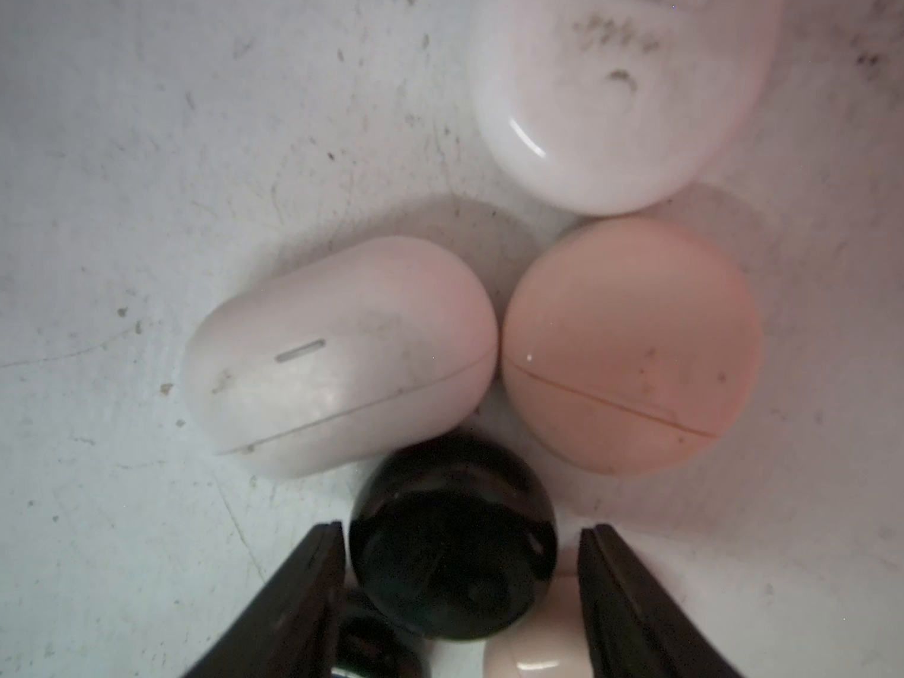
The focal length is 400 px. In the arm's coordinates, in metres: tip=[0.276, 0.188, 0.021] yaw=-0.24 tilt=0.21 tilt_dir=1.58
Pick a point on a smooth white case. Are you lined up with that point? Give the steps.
Smooth white case: at (344, 362)
Going straight down, the gripper lands at: (472, 548)
Offset right in the picture ≈ -0.024 m
Offset up in the picture ≈ 0.048 m
Picture right, in the arm's axes = (cos(yaw), sin(yaw)) = (cos(-0.24), sin(-0.24)) = (0.971, -0.238)
Picture up, in the arm's axes = (-sin(yaw), cos(yaw)) = (0.238, 0.971)
Move = offset right × picture right + offset up × picture up = -0.024 × (0.971, -0.238) + 0.048 × (0.238, 0.971) = (-0.012, 0.052) m
New position = tip + move = (0.276, 0.188) + (-0.012, 0.052) = (0.264, 0.240) m
Length of the move = √((-0.012)² + 0.052²) = 0.053 m
Lined up (within 0.02 m)? 0.053 ≥ 0.02, so no
